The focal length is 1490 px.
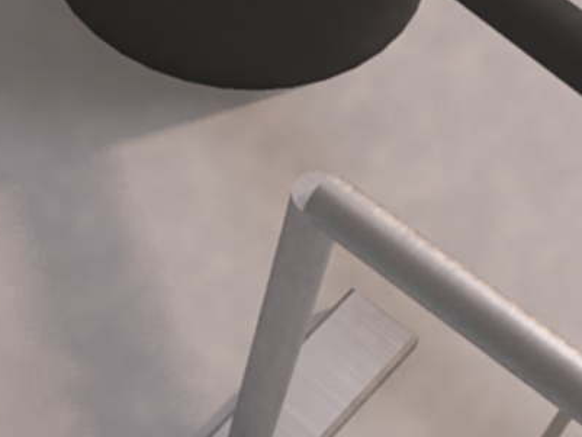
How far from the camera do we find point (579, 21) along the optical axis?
19.02 inches

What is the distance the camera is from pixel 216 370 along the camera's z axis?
518 millimetres

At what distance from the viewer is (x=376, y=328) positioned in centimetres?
52.3

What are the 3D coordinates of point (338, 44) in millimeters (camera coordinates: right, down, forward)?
(18, -67, 580)

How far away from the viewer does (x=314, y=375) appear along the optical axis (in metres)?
0.509

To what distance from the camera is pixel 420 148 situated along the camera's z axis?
586 mm

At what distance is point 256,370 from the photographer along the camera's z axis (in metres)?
0.425

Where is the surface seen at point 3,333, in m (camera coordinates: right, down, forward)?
(-0.100, 0.040, 0.514)

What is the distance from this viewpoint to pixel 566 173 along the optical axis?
589 mm

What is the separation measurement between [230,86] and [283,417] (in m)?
0.150

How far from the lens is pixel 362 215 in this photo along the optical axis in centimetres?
35.2

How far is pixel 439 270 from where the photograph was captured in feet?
1.135

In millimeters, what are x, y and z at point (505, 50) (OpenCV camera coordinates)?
(88, -69, 621)
